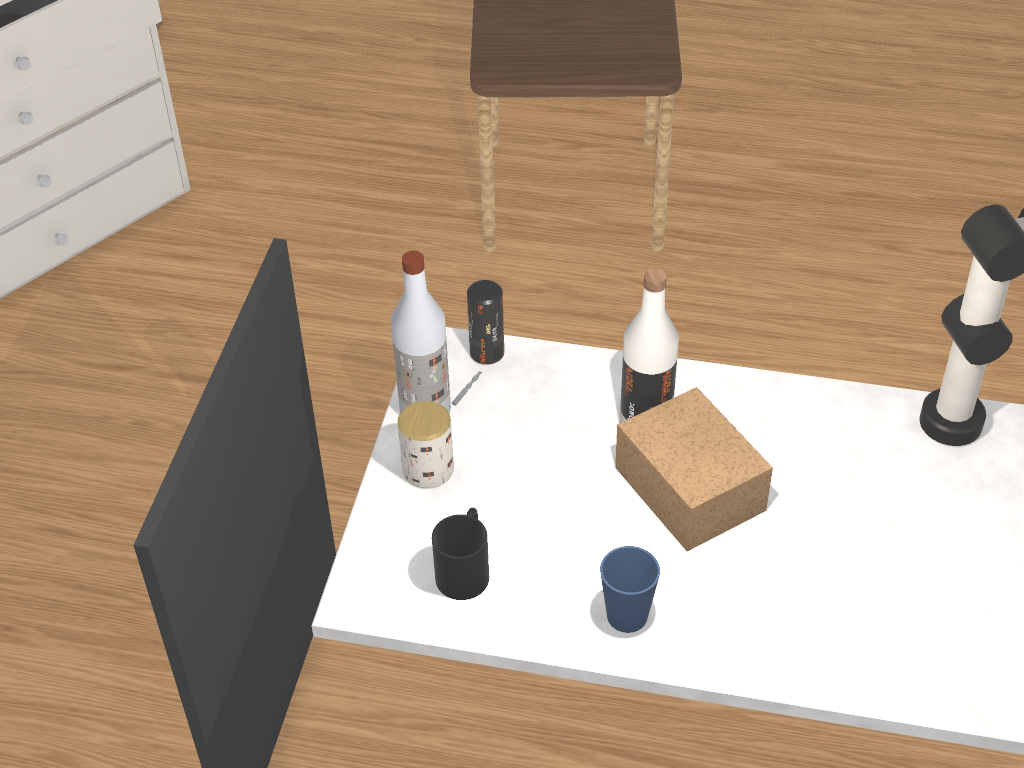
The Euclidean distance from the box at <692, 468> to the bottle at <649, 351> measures 0.6 feet.
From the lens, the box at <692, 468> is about 7.2 feet away.
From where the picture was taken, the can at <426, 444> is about 7.3 feet away.
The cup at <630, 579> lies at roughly 7.0 feet from the camera.
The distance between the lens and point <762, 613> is 7.0 feet.
